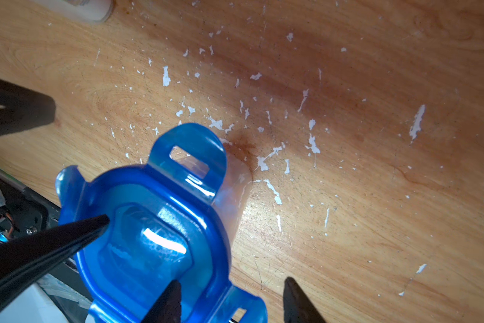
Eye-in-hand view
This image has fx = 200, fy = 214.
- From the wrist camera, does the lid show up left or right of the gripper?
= left
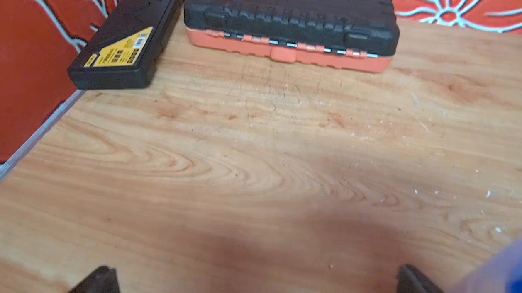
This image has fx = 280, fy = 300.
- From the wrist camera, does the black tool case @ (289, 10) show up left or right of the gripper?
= right
